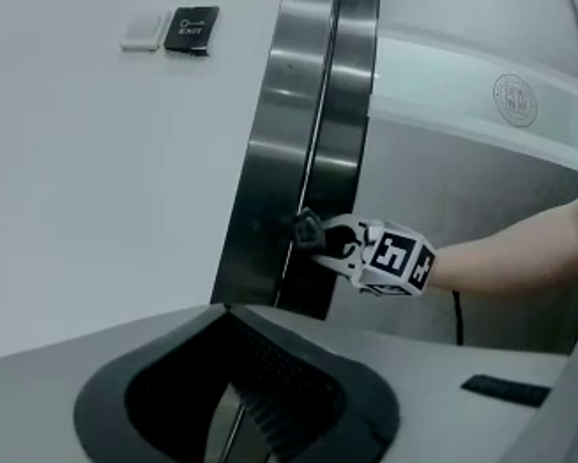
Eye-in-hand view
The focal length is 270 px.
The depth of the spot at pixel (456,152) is 502 millimeters.
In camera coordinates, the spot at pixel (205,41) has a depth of 327 millimeters.
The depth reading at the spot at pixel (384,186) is 519 millimeters.
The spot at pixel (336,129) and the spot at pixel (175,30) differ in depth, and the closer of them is the spot at pixel (175,30).
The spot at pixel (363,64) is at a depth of 487 millimeters.
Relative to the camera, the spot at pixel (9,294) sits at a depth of 404 millimeters.
